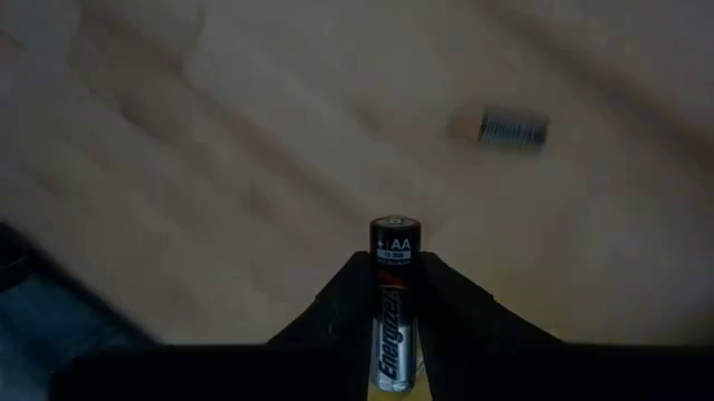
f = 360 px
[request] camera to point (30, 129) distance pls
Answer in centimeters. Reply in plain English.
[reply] From the lens, point (30, 129) is about 27.2 centimeters away.
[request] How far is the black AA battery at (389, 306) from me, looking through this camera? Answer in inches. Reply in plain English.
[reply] From the lens, the black AA battery at (389, 306) is about 3.8 inches away.
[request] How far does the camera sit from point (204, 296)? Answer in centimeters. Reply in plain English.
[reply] The range from the camera to point (204, 296) is 27.6 centimeters.
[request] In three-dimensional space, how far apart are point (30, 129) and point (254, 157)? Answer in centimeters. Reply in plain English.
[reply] The straight-line distance between point (30, 129) and point (254, 157) is 18.7 centimeters.
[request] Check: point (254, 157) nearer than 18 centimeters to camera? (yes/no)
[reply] no
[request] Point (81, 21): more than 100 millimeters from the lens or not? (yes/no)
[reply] yes
